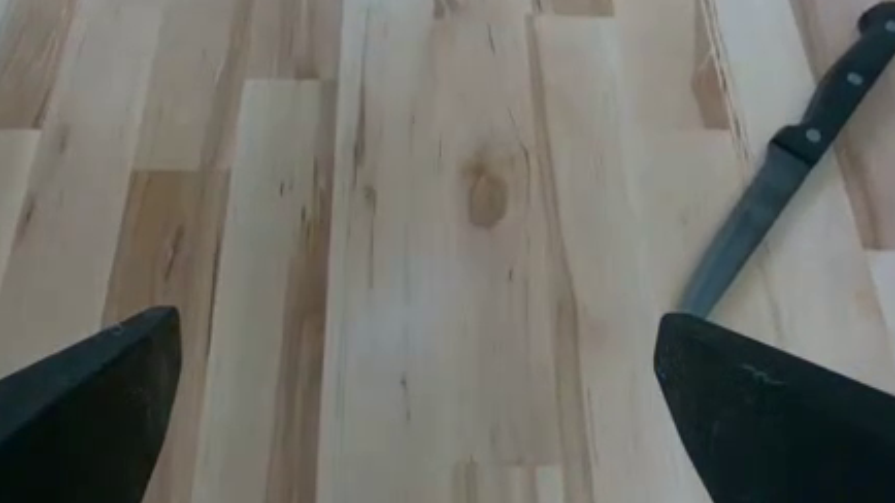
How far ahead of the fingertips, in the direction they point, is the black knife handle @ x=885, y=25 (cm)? 22.9
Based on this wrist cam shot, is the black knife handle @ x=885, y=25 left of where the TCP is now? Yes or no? No.
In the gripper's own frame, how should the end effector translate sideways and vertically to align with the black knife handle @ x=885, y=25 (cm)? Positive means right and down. (23.5, -4.3)
